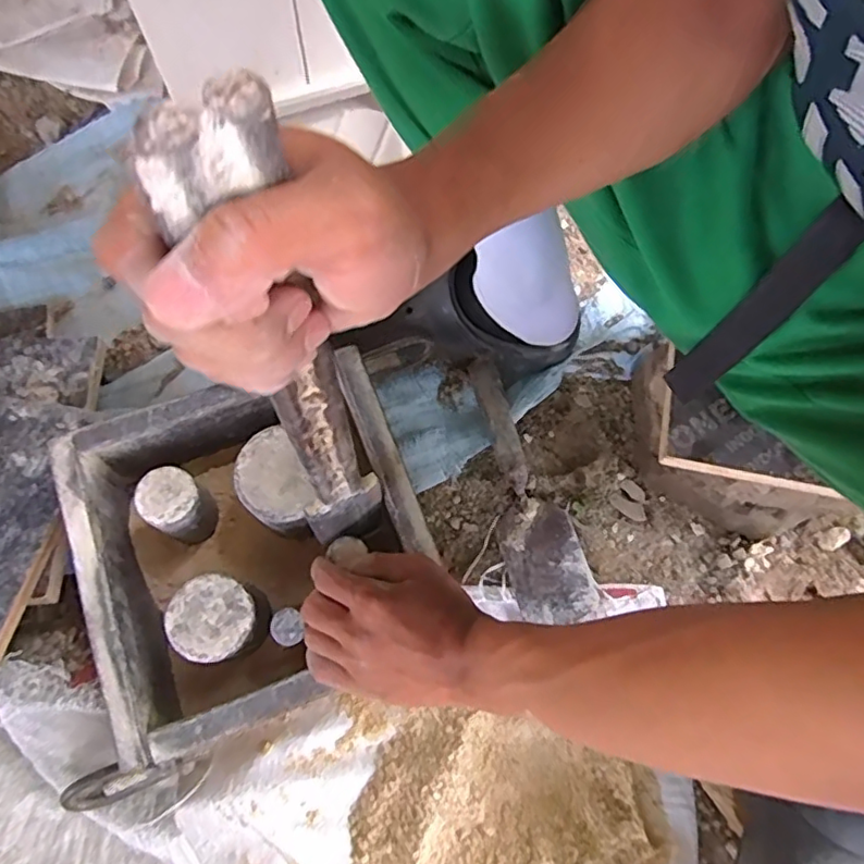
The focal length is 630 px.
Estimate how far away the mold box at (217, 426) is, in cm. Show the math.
Endpoints: (82, 606), (418, 504)
Physical span: about 26.9 cm
Span in pixels = sqrt((418 - 82)^2 + (606 - 504)^2) = 351 px
Distance = focal length * physical span / span in pixels = 630 * 26.9 / 351 = 48.3 cm
